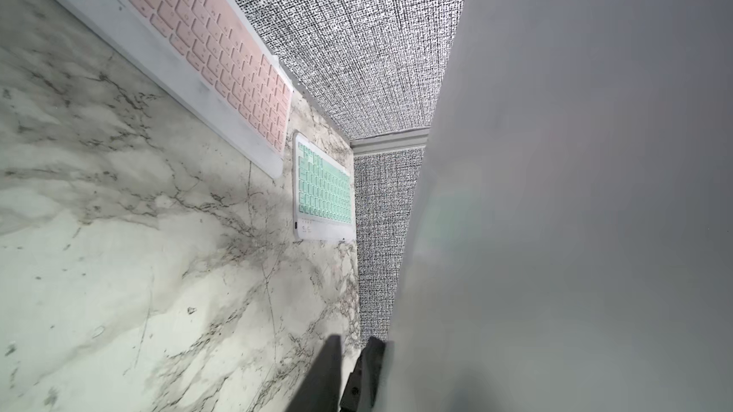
What is the fingertip distance to the mint green keypad (inches)? 17.0
